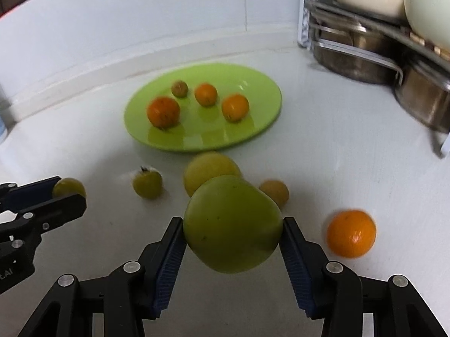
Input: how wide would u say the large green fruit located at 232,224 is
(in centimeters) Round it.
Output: Just about 5 centimeters.
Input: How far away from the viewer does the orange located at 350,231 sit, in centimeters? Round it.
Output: Maybe 15 centimeters.
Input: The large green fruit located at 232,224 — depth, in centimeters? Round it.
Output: 10 centimeters.
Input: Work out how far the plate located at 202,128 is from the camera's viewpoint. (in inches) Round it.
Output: Maybe 11 inches.
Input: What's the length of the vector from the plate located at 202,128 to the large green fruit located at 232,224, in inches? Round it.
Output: It comes to 8 inches.
